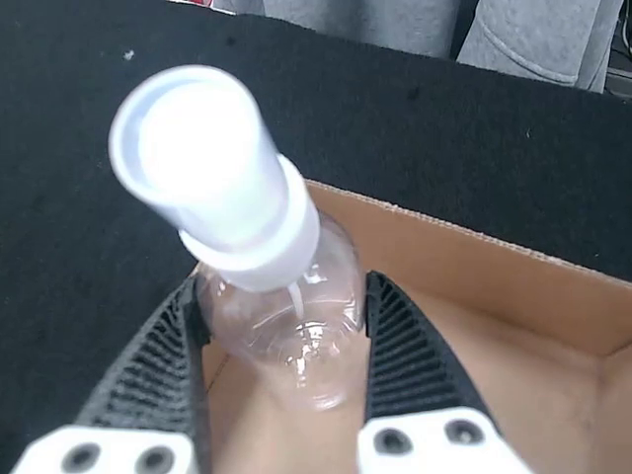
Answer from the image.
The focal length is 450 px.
Query: Roughly how far is the surface at column 447, row 252 from the capped bottle at pixel column 287, row 335 in the actual scene?
1) 12.7 centimetres 2) 18.2 centimetres 3) 8.9 centimetres 4) 26.0 centimetres
Result: 3
Query: What's the camera depth reading for the capped bottle at pixel column 287, row 335?
1) 5.8 centimetres 2) 3.0 centimetres 3) 11.2 centimetres
Result: 3
Query: Seen from the camera, which is farther off, the surface at column 152, row 401 or the surface at column 436, row 233?
1) the surface at column 436, row 233 2) the surface at column 152, row 401
Result: 1
Query: Looking at this photo, would you say the surface at column 447, row 252 is nearer to the camera than the surface at column 522, row 160?
1) Yes 2) No
Result: 1
Query: Quick one: depth of the surface at column 423, row 362?
1) 27.3 centimetres 2) 19.3 centimetres 3) 9.6 centimetres 4) 13.6 centimetres
Result: 3
Query: Need depth of the surface at column 35, row 364 from the camera.
1) 1.9 centimetres 2) 4.2 centimetres 3) 20.5 centimetres 4) 9.3 centimetres
Result: 3
Query: Estimate how far the surface at column 345, row 412 lies from the surface at column 35, row 364 in the physical scene.
1) 14.3 centimetres 2) 7.5 centimetres 3) 4.0 centimetres 4) 2.1 centimetres
Result: 1
